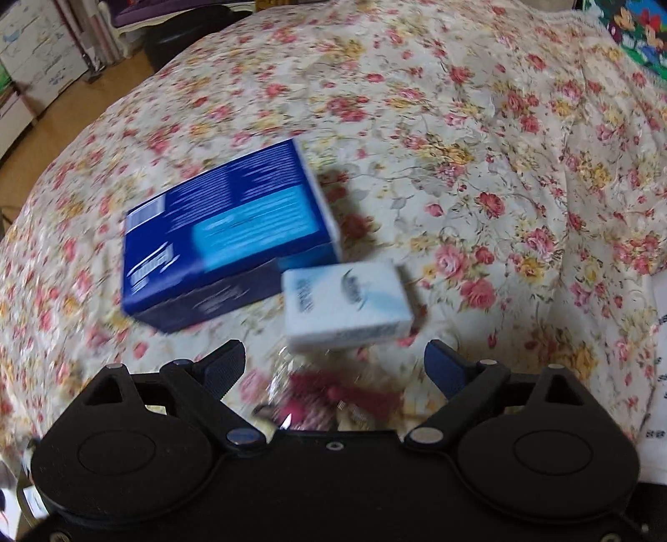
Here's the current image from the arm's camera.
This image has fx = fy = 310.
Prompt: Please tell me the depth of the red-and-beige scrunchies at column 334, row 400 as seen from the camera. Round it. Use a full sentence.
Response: The z-distance from the camera to the red-and-beige scrunchies at column 334, row 400 is 16 cm.

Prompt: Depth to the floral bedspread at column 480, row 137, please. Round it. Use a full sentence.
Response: Looking through the camera, the floral bedspread at column 480, row 137 is about 27 cm away.

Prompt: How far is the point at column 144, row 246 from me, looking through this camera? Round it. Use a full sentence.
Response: The distance from the camera to the point at column 144, row 246 is 19 cm.

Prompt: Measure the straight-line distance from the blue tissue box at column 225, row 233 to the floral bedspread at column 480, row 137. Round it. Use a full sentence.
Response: The distance of the blue tissue box at column 225, row 233 from the floral bedspread at column 480, row 137 is about 25 cm.

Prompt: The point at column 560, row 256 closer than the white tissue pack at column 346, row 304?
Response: no

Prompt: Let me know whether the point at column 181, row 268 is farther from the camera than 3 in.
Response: yes

